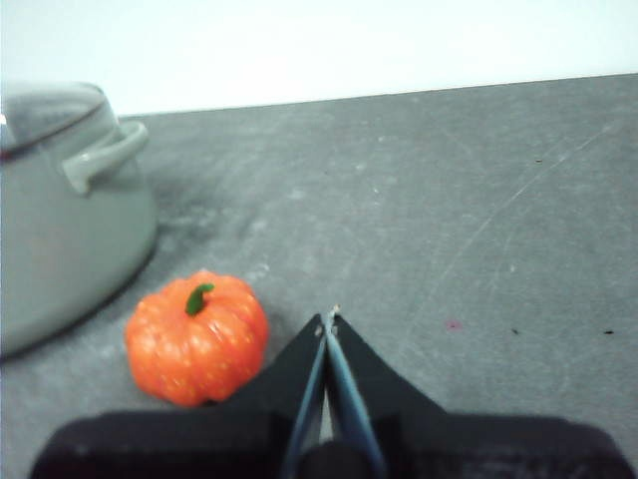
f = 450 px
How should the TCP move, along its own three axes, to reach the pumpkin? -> 70 mm left, 69 mm down, 93 mm forward.
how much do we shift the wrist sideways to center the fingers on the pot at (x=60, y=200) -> 174 mm left.
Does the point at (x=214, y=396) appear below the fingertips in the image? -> Yes.
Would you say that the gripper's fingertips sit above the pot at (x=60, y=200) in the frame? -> No.
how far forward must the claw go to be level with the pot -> 170 mm.
